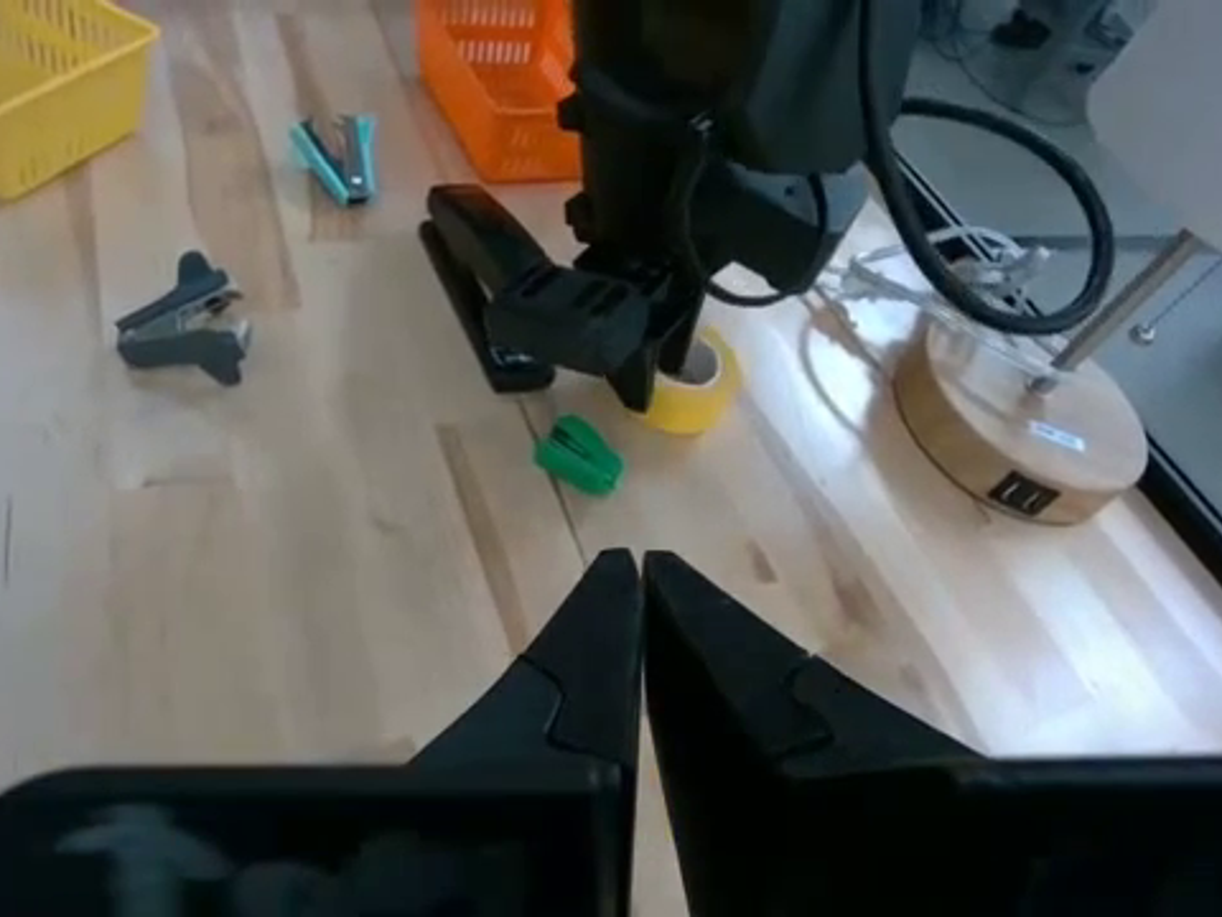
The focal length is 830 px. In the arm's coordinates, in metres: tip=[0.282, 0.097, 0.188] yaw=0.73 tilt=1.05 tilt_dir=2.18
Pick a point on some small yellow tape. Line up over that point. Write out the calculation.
Small yellow tape: pixel (693, 398)
Where the gripper would land: (482, 904)
Gap right in the picture ≈ 0.081 m
Gap up in the picture ≈ 0.217 m
Picture right, in the arm's axes = (cos(yaw), sin(yaw)) = (cos(0.73), sin(0.73)) = (0.745, 0.667)
Picture up, in the arm's axes = (-sin(yaw), cos(yaw)) = (-0.667, 0.745)
Move = gap right × picture right + gap up × picture up = 0.081 × (0.745, 0.667) + 0.217 × (-0.667, 0.745) = (-0.084, 0.216) m
New position = tip + move = (0.282, 0.097) + (-0.084, 0.216) = (0.198, 0.313) m
Length of the move = √((-0.084)² + 0.216²) = 0.232 m
Lined up to begin with (within 0.02 m)? 0.232 ≥ 0.02, so no
